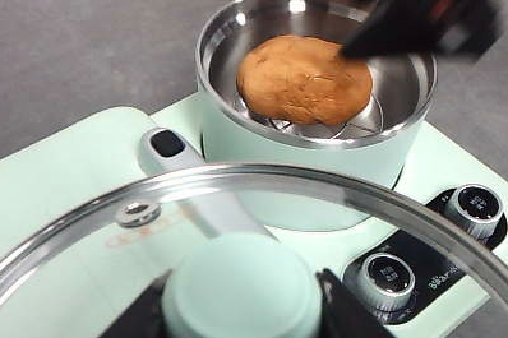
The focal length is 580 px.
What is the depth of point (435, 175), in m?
0.425
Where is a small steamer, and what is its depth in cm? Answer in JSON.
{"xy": [310, 181], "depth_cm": 18.8}
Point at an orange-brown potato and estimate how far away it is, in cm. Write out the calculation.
Position in the image: (304, 82)
Endpoints: (239, 73), (371, 86)
Size in pixels = √((371 − 239)² + (86 − 73)²) = 133 px
Actual size ≈ 8.8 cm
Distance from the camera = focal length × actual size ÷ size in pixels = 580 × 8.8 ÷ 133 = 38.4 cm
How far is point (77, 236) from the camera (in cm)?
17.3
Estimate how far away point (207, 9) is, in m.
0.641
